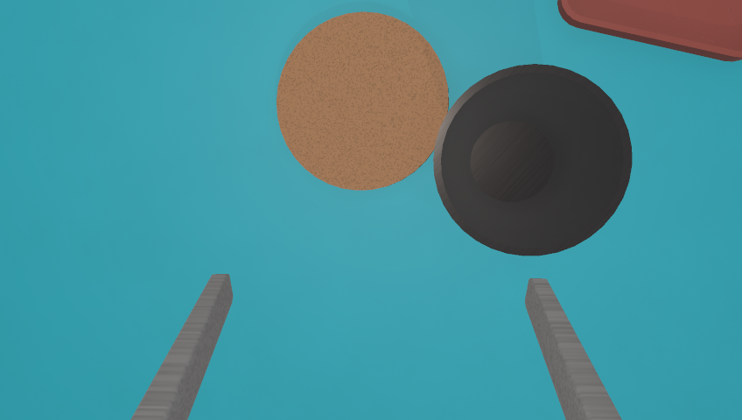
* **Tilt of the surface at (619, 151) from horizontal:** 82°
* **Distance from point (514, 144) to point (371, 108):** 8 centimetres
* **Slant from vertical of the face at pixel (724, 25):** 90°
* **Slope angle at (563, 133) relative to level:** 83°
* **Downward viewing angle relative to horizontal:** 78°
